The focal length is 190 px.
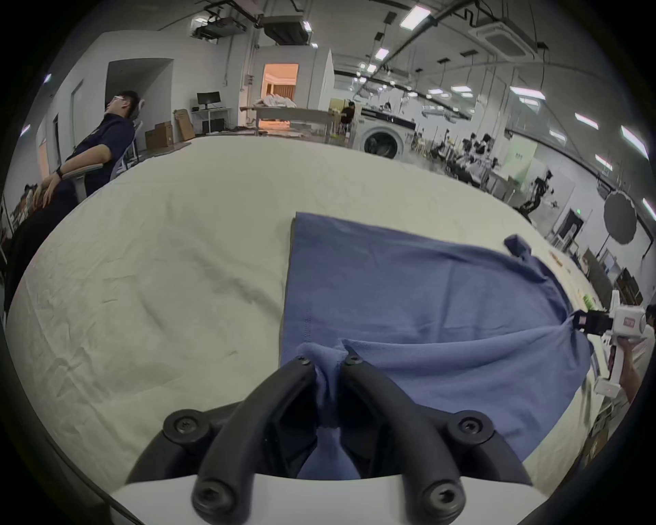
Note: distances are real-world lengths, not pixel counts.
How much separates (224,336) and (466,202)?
744 millimetres

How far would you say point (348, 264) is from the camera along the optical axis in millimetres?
201

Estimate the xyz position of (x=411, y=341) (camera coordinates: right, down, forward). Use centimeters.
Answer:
(7.2, 6.8, 15.0)

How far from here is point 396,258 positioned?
224mm

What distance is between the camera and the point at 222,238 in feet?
0.655

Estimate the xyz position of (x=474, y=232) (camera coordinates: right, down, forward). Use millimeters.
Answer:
(336, -70, 362)

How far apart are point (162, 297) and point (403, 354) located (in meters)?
0.203

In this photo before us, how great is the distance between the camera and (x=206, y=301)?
0.142 metres

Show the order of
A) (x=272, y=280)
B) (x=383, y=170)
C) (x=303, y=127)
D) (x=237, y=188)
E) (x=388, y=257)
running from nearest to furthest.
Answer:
1. (x=272, y=280)
2. (x=388, y=257)
3. (x=237, y=188)
4. (x=383, y=170)
5. (x=303, y=127)

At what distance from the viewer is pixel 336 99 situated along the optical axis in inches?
214.23

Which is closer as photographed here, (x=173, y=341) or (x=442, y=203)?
(x=173, y=341)

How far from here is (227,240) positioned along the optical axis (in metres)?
0.199

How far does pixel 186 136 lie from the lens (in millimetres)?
3278

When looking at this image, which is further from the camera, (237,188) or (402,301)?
(237,188)

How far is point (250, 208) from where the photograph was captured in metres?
0.255

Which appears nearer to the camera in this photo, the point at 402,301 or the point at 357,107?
the point at 402,301

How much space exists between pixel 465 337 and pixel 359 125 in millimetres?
1991

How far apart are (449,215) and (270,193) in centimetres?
39.2

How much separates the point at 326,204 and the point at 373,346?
0.237 meters

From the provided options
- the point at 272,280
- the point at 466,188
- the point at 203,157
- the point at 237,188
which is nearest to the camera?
the point at 272,280

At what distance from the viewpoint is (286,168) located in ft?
1.340

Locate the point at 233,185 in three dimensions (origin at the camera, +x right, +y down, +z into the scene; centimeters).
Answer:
(-17.1, -13.8, 30.3)

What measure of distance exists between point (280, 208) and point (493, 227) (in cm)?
58.5
